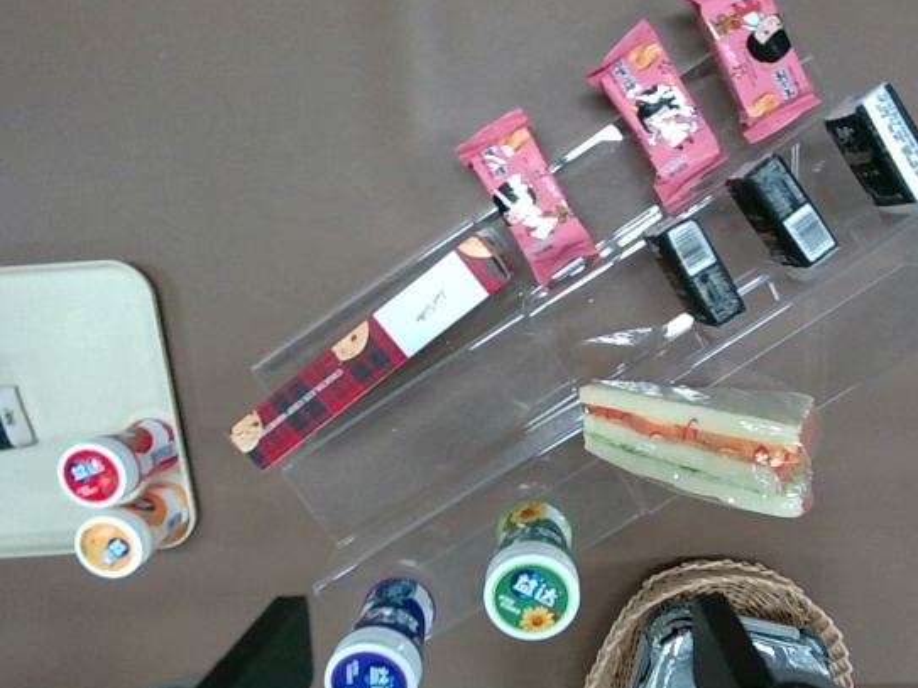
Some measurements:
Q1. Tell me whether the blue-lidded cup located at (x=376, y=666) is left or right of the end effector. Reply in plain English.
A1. Confirmed: left.

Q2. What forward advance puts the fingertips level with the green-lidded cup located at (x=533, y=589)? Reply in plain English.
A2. 20.1cm along the approach axis.

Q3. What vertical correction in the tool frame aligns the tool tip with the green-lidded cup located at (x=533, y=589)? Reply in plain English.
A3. You'd move 9.3cm down.

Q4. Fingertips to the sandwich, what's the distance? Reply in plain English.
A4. My estimate: 22.6cm.

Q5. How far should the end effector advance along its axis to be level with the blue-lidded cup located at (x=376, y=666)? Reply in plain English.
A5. Still 20.4cm.

